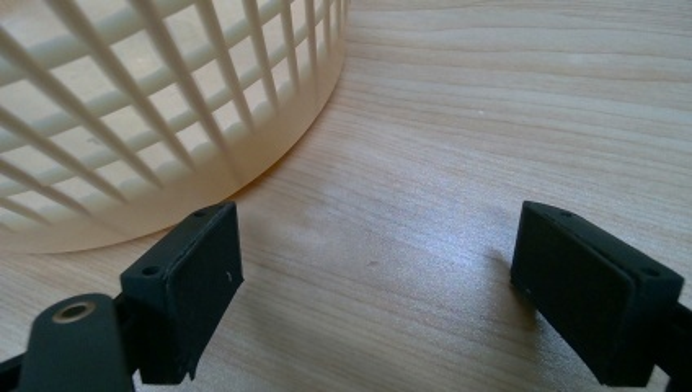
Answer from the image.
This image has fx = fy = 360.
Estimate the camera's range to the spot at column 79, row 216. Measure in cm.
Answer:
~9.2 cm
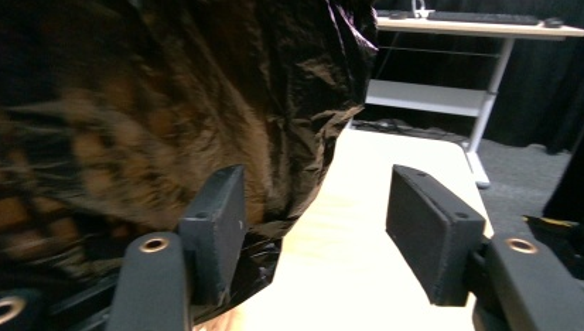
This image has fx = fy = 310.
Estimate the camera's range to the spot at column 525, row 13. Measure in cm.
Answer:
~147.3 cm
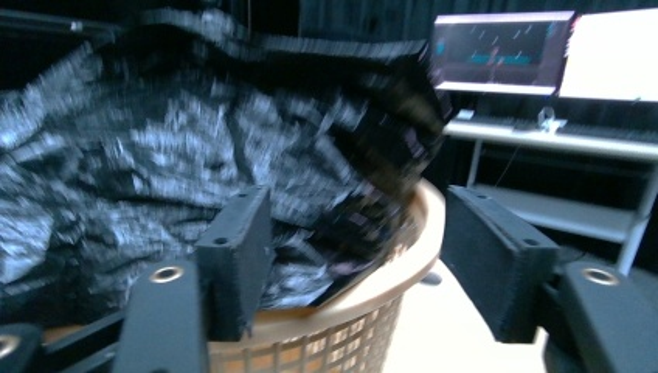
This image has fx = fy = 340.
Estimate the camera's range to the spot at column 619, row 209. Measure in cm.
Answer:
~159.3 cm
